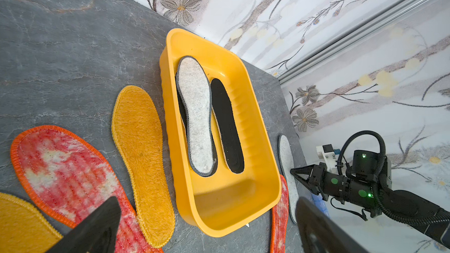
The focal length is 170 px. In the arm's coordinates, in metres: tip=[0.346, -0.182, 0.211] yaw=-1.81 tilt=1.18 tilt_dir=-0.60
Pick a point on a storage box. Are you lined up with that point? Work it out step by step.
Storage box: pixel (225, 207)
Going straight down, the gripper lands at: (112, 218)
Error right in the picture ≈ 0.195 m
Error up in the picture ≈ 0.022 m
Picture right, in the arm's axes = (cos(yaw), sin(yaw)) = (cos(-1.81), sin(-1.81)) = (-0.237, -0.972)
Picture up, in the arm's axes = (-sin(yaw), cos(yaw)) = (0.972, -0.237)
Move = error right · picture right + error up · picture up = 0.195 · (-0.237, -0.972) + 0.022 · (0.972, -0.237) = (-0.025, -0.195) m
Target = tip + move = (0.346, -0.182) + (-0.025, -0.195) = (0.321, -0.377) m
Length of the move = √((-0.025)² + (-0.195)²) = 0.197 m
Lined up (within 0.02 m)? 0.197 ≥ 0.02, so no
